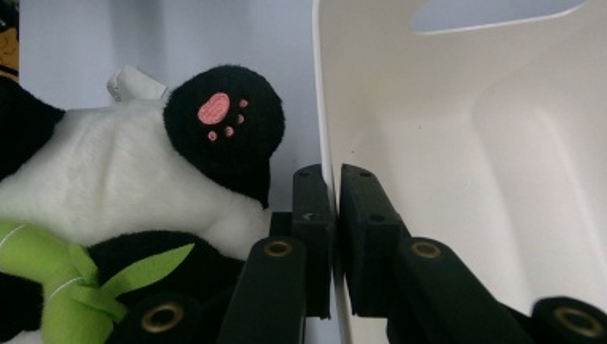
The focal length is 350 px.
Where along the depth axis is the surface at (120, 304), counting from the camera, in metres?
0.119

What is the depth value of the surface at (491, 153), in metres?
0.237

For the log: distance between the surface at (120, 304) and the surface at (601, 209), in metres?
0.264

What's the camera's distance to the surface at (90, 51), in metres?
0.282

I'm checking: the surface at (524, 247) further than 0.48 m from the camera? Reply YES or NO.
NO

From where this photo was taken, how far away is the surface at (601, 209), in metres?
0.214

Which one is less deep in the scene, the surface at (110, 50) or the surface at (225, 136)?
surface at (225, 136)

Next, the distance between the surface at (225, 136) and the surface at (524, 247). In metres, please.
0.204

